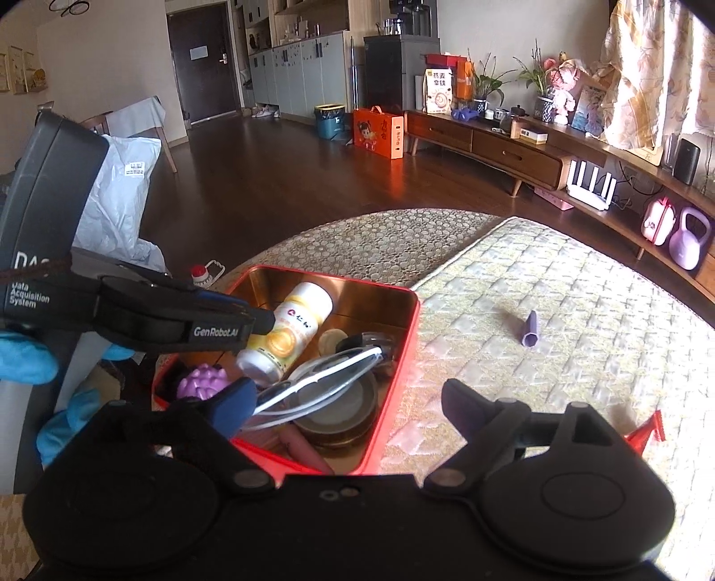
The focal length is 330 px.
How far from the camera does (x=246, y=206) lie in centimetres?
178.1

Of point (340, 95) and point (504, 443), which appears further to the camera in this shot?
point (340, 95)

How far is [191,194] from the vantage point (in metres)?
2.05

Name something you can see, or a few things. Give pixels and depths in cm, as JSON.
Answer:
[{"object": "purple spiky ball", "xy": [203, 380], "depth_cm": 24.7}, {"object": "red tin", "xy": [405, 358], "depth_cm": 24.8}]

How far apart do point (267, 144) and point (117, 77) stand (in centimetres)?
216.7

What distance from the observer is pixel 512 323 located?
0.34m

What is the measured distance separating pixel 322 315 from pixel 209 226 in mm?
1571

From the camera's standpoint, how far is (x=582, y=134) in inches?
48.30

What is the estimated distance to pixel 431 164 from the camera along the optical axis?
2059mm

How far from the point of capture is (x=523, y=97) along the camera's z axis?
1522 mm

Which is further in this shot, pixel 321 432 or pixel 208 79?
pixel 208 79

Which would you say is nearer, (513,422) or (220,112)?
(513,422)

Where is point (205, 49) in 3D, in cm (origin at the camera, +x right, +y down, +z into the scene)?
(-223.9, -393.8, 364.8)

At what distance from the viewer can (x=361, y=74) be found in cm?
220.1

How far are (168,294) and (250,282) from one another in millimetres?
230

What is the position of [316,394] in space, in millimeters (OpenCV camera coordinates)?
(-26, 69, 250)

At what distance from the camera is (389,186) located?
6.028 ft

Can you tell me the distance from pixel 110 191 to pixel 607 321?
1.05 metres
